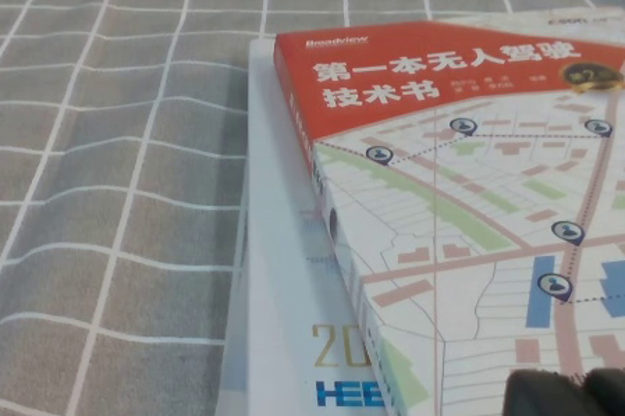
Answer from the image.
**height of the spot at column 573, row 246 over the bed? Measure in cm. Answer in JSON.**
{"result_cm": 3.3}

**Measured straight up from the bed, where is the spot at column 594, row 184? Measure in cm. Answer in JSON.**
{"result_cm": 3.3}

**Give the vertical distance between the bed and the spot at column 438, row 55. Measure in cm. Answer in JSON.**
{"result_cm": 3.5}

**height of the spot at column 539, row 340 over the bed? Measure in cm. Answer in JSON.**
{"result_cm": 3.2}

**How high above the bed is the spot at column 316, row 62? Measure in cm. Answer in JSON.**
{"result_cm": 3.3}

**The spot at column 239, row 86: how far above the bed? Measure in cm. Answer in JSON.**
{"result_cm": 0.0}

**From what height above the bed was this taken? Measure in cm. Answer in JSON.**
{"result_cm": 21.8}

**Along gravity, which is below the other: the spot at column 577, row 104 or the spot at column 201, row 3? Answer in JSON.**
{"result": "spot at column 201, row 3"}

